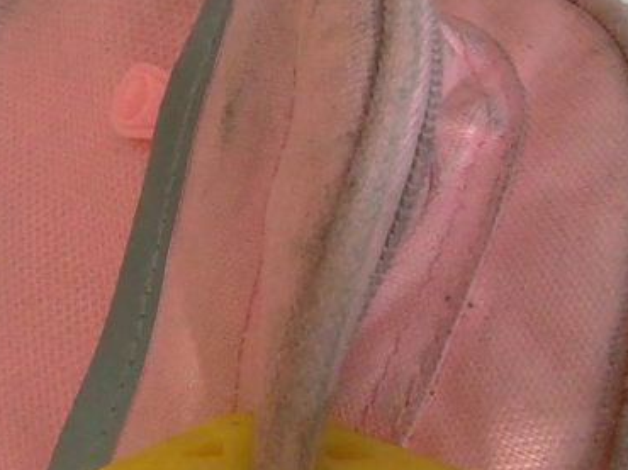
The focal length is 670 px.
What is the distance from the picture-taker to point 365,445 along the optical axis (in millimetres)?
82

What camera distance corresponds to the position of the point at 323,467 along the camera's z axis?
77 millimetres

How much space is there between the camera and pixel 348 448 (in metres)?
0.08

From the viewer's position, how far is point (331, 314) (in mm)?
72

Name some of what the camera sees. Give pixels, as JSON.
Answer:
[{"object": "grey strip", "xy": [151, 221]}]
